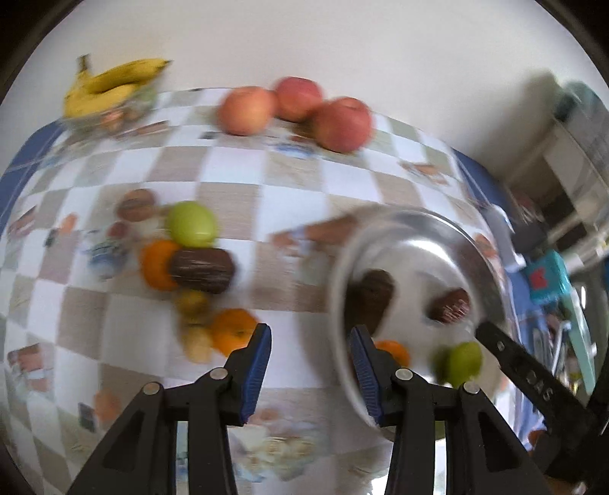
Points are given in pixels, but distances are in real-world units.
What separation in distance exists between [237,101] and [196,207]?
0.151m

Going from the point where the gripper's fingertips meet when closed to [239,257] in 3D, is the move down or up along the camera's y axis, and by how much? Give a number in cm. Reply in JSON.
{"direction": "up", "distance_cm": 4.3}

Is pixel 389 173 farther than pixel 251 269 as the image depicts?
Yes

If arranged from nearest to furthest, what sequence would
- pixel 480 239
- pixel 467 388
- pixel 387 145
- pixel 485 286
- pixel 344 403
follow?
1. pixel 467 388
2. pixel 344 403
3. pixel 485 286
4. pixel 480 239
5. pixel 387 145

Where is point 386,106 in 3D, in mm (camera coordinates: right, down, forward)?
(148, -304, 346)

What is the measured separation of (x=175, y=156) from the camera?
0.215 m

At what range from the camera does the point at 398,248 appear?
23.0 cm

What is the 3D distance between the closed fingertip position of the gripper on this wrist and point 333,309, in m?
0.033

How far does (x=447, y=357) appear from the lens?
0.199 m

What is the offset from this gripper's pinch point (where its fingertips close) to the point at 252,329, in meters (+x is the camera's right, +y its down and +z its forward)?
(-0.036, 0.006, 0.016)

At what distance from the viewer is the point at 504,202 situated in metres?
0.393

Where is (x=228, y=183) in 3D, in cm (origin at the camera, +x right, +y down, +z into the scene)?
(-7.9, -8.4, 21.4)

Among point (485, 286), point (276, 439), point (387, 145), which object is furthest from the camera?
point (387, 145)

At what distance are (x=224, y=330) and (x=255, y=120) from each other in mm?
231

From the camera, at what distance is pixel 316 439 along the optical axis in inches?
5.74

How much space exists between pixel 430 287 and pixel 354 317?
0.104 metres

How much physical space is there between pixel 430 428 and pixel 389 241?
0.639 feet

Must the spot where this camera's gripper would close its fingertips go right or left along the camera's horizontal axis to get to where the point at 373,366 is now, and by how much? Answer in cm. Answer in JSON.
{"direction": "right", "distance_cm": 2.5}

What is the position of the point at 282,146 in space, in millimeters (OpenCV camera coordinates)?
(-31, -149, 259)

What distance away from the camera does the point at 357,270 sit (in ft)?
0.653

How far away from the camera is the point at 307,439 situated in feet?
0.474

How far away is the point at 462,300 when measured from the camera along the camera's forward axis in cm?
19.4

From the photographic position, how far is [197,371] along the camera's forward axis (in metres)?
0.148

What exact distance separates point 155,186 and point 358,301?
230mm

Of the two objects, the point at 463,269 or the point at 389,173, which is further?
the point at 389,173

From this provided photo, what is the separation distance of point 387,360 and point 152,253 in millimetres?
165
